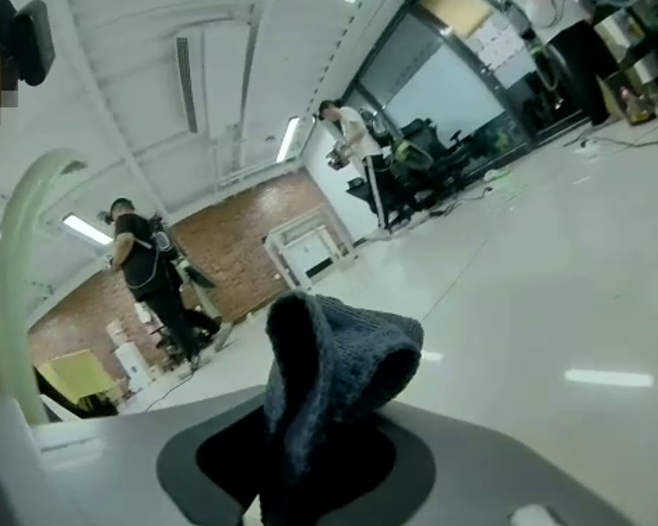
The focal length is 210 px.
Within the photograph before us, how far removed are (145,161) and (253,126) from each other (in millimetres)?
1835

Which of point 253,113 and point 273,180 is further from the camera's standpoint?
point 273,180

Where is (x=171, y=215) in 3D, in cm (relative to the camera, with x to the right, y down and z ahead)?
(-328.6, -108.9, 373.7)

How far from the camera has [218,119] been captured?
2.415 metres

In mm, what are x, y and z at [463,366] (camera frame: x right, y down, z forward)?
(174, 126, 230)

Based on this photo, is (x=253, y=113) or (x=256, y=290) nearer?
(x=253, y=113)

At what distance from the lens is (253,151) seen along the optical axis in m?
3.875

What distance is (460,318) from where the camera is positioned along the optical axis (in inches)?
12.83

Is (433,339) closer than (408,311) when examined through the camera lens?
Yes

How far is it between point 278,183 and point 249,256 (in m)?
1.923

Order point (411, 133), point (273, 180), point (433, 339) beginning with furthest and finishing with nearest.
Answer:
point (273, 180)
point (411, 133)
point (433, 339)

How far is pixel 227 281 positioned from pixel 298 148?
3.462 meters

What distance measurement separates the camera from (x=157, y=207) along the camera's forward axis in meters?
3.236

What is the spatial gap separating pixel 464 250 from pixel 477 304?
0.344 metres

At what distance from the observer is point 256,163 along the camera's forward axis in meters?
4.331

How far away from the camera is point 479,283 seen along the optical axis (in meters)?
0.389

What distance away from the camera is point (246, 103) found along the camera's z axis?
2.527 meters

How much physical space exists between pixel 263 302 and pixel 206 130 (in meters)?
3.139

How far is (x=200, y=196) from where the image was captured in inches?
160.29

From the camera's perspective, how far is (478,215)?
88.8 centimetres

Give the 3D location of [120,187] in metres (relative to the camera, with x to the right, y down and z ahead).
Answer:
(-3.204, -1.305, 2.354)

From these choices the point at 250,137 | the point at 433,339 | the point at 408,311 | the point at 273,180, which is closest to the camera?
the point at 433,339

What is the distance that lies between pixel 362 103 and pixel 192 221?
13.108 ft
